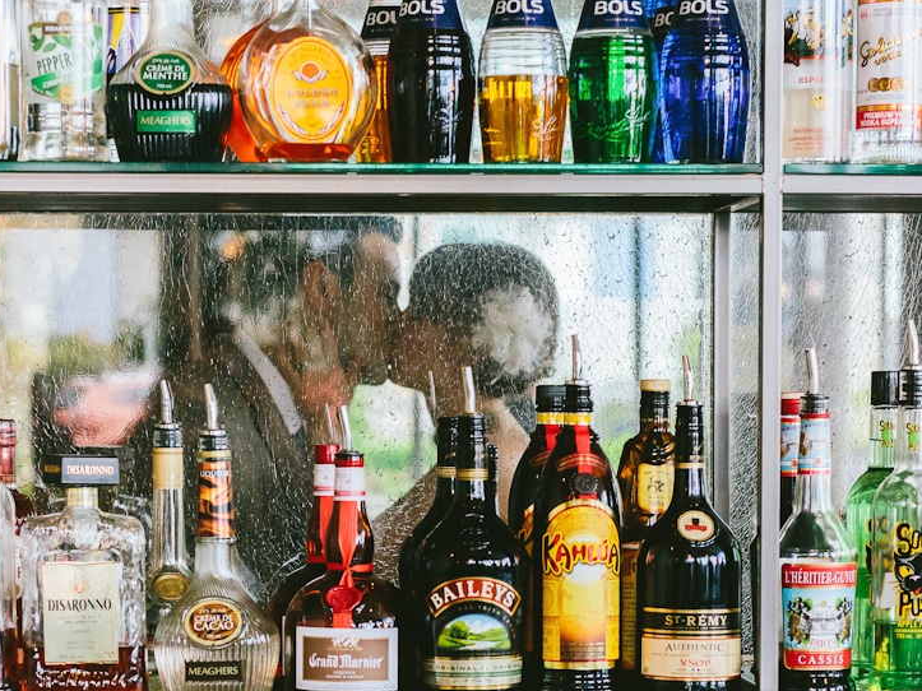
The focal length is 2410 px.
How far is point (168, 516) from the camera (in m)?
1.999
